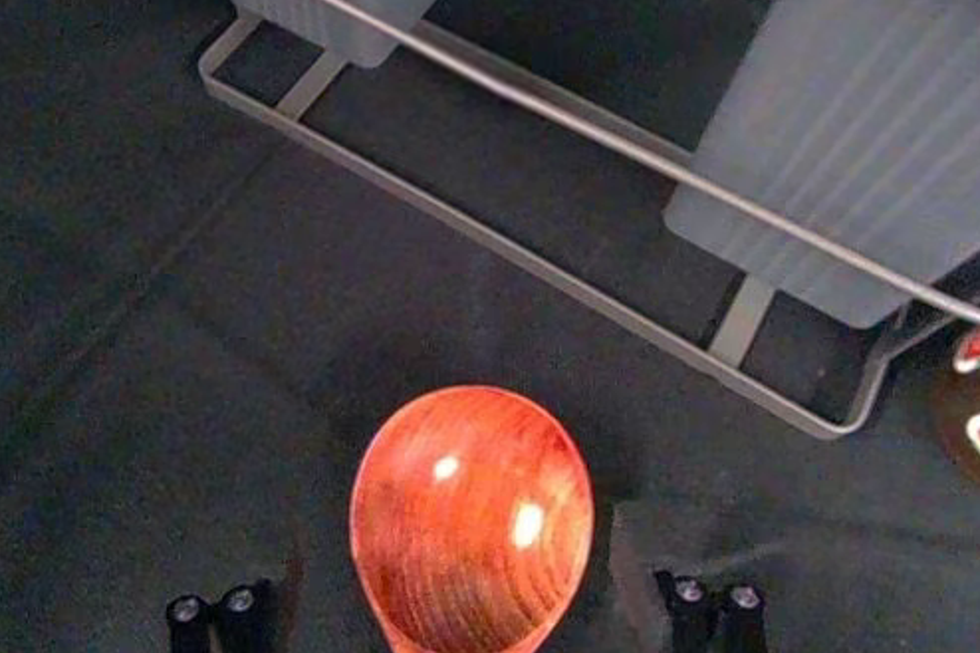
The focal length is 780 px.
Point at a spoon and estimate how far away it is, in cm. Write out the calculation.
Position in the image: (473, 501)
Endpoints: (352, 544), (592, 533)
Size in the image = sqrt((592 - 352)^2 + (544 - 533)^2) = 240 px
Real size ≈ 6.1 cm
Depth = focal length * real size / size in the image = 780 * 6.1 / 240 = 19.8 cm
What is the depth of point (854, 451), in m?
0.23
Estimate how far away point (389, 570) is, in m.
0.20
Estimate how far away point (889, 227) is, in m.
0.16
